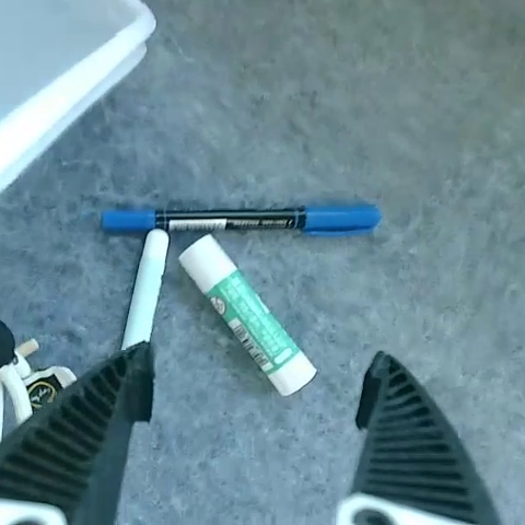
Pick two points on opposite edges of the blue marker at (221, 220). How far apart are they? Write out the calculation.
Actual size ≈ 14.2 cm
Opposite edges: (101, 220), (380, 220)
Apparent size = 380 - 101 = 279 px
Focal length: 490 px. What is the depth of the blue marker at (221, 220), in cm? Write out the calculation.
Depth = focal length · actual size / apparent size = 490 · 14.2 / 279 = 24.9 cm
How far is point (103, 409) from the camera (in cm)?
10.1
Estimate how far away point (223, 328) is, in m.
0.240
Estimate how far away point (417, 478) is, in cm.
8.3
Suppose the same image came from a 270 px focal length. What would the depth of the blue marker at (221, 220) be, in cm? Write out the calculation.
Depth = focal length · actual size / apparent size = 270 · 14.2 / 279 = 13.7 cm
